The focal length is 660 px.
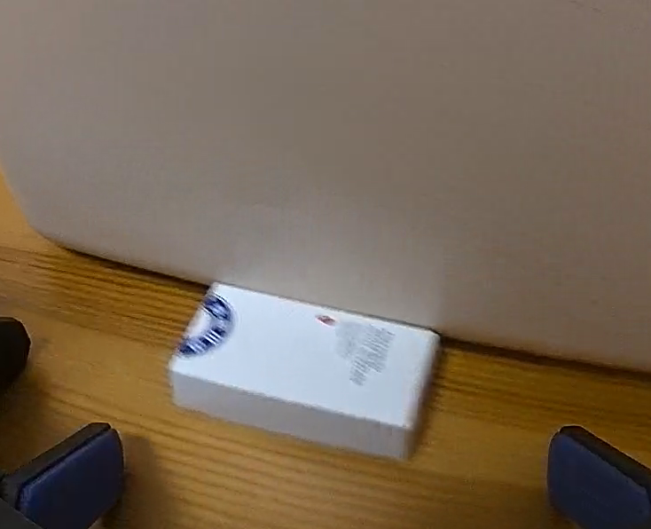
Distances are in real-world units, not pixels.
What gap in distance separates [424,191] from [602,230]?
3.8 cm

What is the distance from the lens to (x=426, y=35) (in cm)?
10.6

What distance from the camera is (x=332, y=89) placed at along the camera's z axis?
12.0 centimetres

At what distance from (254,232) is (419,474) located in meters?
0.07

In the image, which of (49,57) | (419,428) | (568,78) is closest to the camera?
(568,78)

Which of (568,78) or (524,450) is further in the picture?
(524,450)

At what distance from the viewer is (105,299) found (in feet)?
0.62

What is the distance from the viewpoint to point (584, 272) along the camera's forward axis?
137mm

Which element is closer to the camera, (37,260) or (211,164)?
(211,164)

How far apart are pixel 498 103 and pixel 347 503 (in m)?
0.09

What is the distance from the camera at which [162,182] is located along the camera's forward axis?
6.11 inches

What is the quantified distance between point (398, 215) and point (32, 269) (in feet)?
0.42

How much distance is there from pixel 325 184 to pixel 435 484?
73mm

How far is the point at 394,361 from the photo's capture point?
15.7 centimetres

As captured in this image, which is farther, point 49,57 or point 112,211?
point 112,211

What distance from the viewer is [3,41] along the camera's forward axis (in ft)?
0.45

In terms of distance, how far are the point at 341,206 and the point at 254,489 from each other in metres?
0.07

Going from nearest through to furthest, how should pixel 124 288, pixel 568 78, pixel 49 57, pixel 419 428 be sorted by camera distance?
pixel 568 78, pixel 49 57, pixel 419 428, pixel 124 288

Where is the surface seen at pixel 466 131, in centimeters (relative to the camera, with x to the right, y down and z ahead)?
(2.6, -2.4, 11.8)

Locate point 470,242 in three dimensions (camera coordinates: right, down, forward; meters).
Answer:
(0.031, -0.005, 0.139)

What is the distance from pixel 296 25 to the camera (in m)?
0.11

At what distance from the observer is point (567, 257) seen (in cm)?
13.5

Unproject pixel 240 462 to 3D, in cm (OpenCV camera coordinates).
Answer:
(-2.0, 4.7, 15.2)
